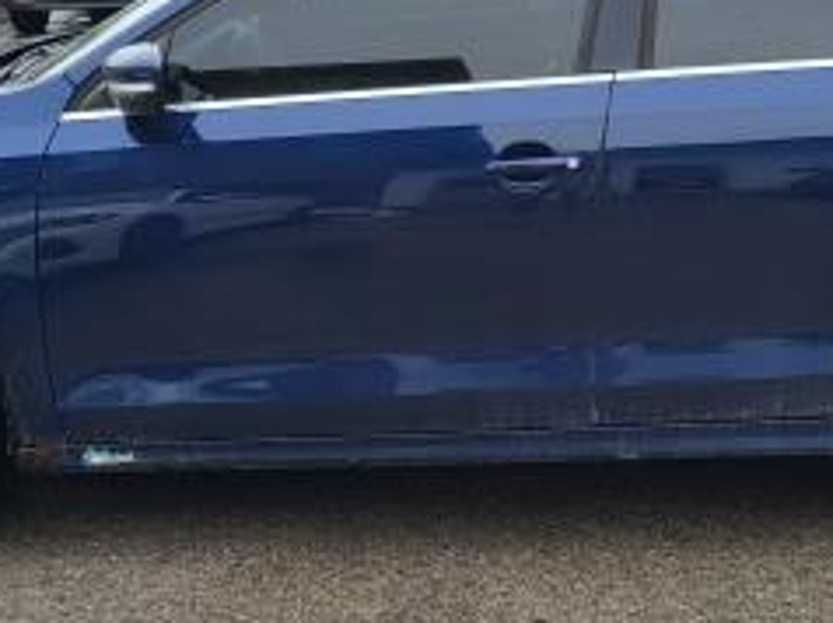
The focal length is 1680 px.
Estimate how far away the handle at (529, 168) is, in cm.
323.0
